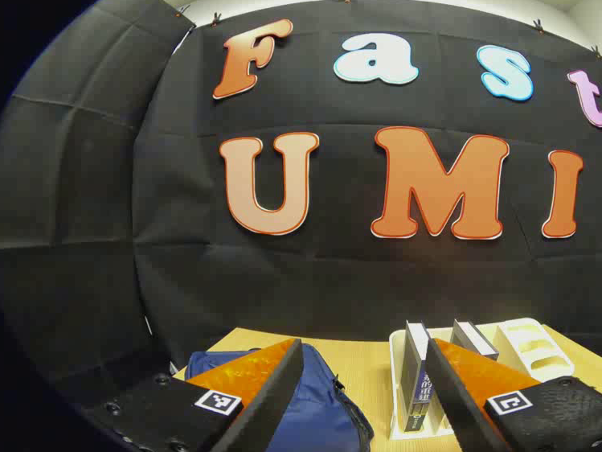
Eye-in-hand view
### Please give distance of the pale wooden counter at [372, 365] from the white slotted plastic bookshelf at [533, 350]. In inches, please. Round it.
About 17 inches, straight-line.

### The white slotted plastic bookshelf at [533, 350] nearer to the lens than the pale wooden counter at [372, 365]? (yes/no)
Yes

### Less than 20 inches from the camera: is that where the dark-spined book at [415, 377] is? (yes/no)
Yes

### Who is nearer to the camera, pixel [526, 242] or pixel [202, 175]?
Pixel [526, 242] is closest.

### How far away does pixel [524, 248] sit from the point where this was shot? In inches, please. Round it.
Around 20 inches.

